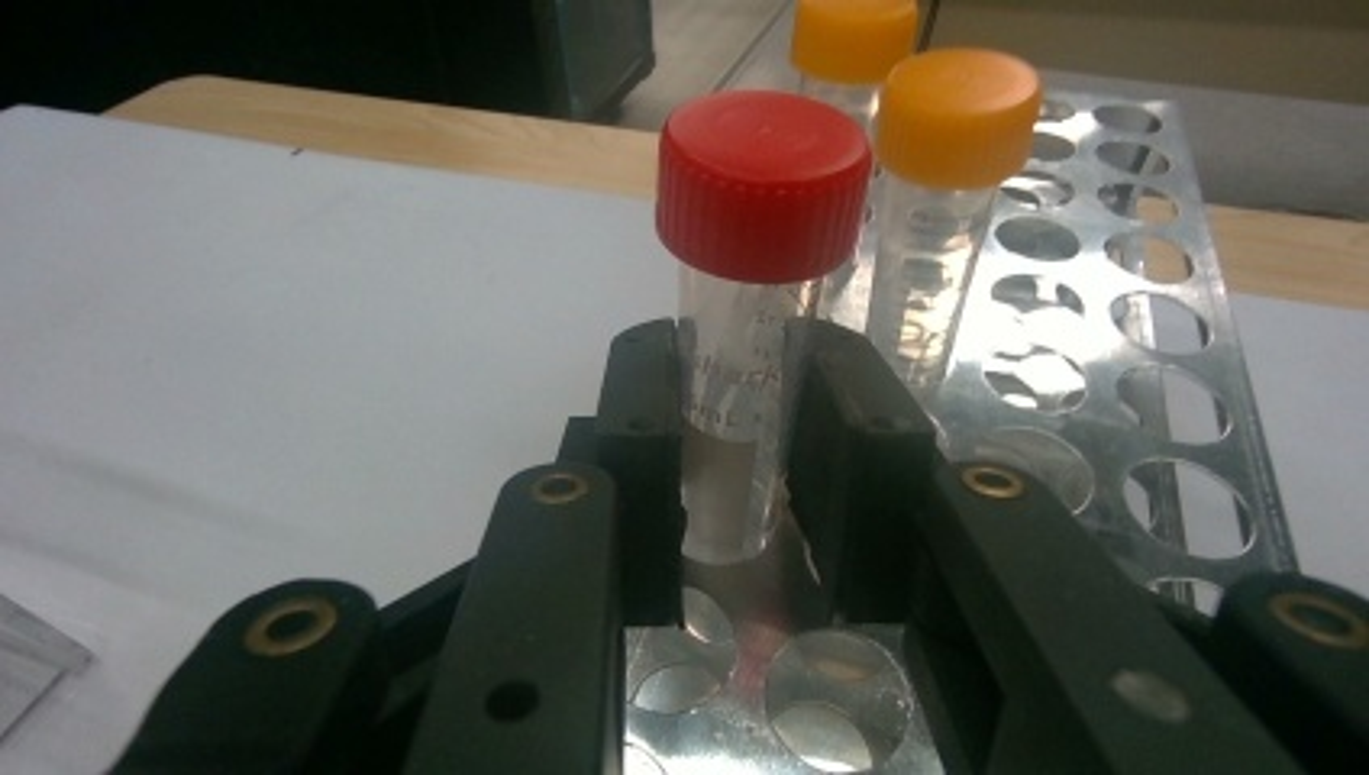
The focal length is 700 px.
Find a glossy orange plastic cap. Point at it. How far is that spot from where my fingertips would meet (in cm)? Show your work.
Where the fingertips would meet: at (739, 428), depth: about 11.2 cm
Glossy orange plastic cap: at (963, 92), depth: about 9.3 cm
Forward = object depth - fingertip depth = 9.3 - 11.2 = -1.9 cm
Right of the fingertips: about 2.8 cm
Down from the fingertips: about -4.6 cm
Distance = sqrt(forward^2 + right^2 + down^2) = sqrt((-1.9)^2 + 2.8^2 + (-4.6)^2) = 5.7 cm
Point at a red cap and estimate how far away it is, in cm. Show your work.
Location: (763, 182)
Edge pixels: (661, 182), (864, 192)
Apparent size = sqrt((864 - 661)^2 + (192 - 182)^2) = 203 px
True size: about 1.8 cm
Depth = focal length * true size / apparent size = 700 * 1.8 / 203 = 6.2 cm
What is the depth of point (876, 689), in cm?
8.3
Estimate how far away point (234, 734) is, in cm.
4.5
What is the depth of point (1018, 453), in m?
0.121
